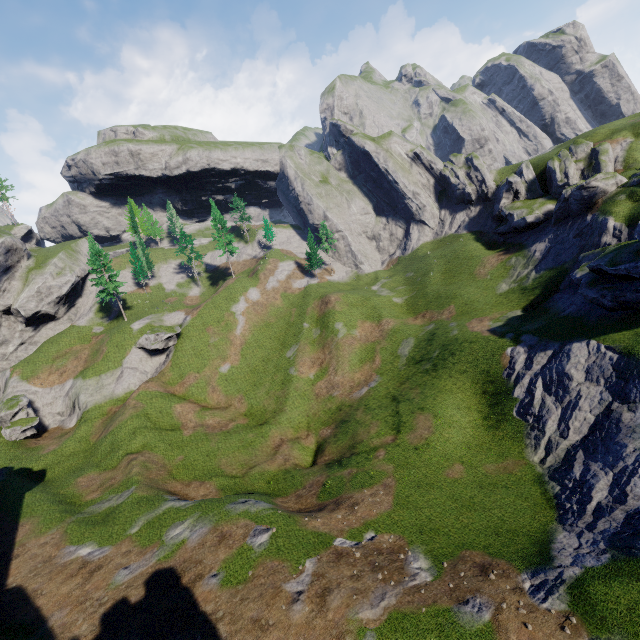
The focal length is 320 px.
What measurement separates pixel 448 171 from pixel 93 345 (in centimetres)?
7972

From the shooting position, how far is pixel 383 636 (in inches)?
591

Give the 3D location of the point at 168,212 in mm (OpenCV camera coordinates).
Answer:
(-37727, -26770, 79688)

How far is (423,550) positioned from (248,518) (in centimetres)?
1252

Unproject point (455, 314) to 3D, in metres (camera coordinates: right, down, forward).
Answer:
(20.47, -0.83, 48.34)

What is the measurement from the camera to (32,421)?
44.4m

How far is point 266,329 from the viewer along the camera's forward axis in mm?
60250

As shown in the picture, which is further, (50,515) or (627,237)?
(627,237)

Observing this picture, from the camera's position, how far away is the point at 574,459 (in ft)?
78.6

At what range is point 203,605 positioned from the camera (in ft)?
59.7

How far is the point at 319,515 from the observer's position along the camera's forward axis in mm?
24969

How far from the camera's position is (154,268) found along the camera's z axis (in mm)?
76375

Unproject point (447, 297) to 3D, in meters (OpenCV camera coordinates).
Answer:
(21.01, -3.71, 52.72)

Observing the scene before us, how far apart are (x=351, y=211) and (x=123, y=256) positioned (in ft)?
180

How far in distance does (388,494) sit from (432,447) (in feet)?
22.7

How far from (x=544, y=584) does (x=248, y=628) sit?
15.2 m

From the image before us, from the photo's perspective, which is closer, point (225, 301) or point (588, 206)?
point (588, 206)

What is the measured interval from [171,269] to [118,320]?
18881 mm

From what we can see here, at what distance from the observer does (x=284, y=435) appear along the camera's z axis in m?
41.6

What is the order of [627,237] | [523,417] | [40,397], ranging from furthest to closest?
[40,397]
[627,237]
[523,417]

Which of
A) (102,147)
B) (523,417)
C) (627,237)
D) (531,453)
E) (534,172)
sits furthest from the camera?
(102,147)

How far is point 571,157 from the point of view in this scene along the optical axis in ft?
177

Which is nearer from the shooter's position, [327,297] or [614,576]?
[614,576]
